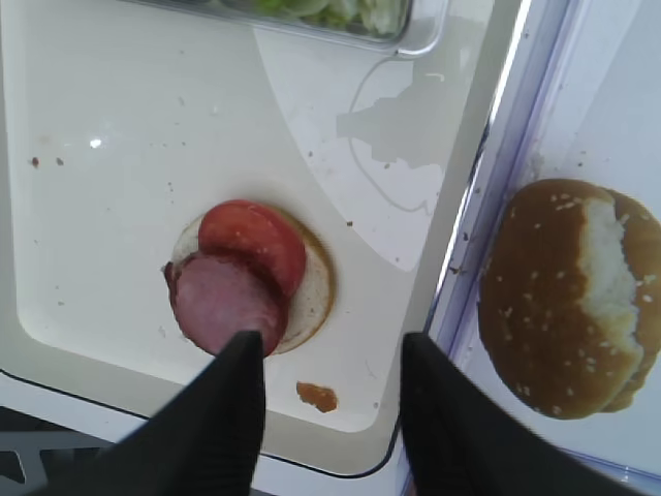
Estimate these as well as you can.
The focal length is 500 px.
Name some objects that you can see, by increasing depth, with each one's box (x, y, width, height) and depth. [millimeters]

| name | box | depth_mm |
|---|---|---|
| round bread slice | [478, 180, 165, 240] | 163 |
| clear plastic container | [437, 0, 224, 494] | 215 |
| clear plastic container | [128, 0, 320, 57] | 218 |
| red tomato slice | [198, 200, 108, 97] | 238 |
| pink ham slice | [165, 251, 123, 104] | 244 |
| white tray | [0, 0, 492, 474] | 259 |
| round bread slice | [171, 207, 166, 147] | 261 |
| brown food crumb | [296, 381, 42, 32] | 295 |

